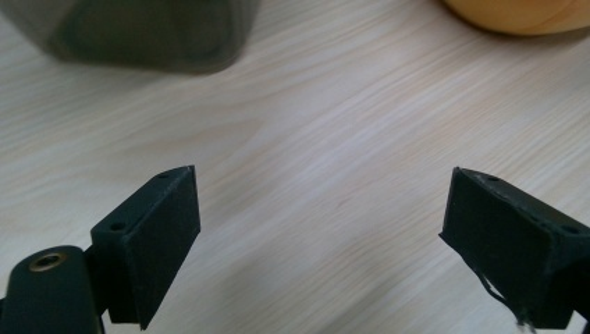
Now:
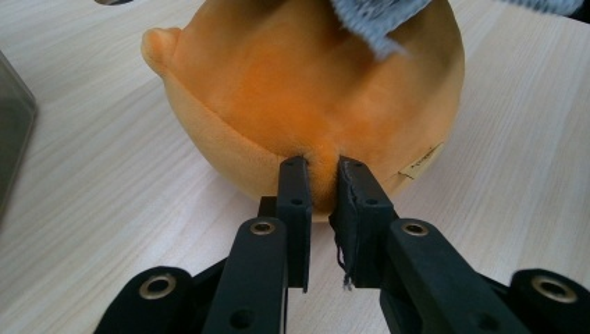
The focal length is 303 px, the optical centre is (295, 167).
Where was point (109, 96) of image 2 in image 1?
out of view
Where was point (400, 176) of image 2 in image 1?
out of view
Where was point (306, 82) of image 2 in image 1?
out of view
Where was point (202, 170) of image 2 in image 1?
out of view
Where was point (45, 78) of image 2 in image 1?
out of view
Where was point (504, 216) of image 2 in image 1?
out of view
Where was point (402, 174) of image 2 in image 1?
out of view
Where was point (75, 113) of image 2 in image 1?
out of view
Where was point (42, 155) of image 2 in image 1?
out of view
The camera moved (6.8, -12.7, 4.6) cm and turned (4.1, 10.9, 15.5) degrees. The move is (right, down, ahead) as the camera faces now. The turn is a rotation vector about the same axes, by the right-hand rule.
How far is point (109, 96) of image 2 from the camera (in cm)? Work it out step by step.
In image 1: out of view, so can't triangulate
Depth ≈ 22.6 cm
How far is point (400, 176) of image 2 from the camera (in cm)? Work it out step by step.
In image 1: out of view, so can't triangulate
Depth ≈ 12.1 cm
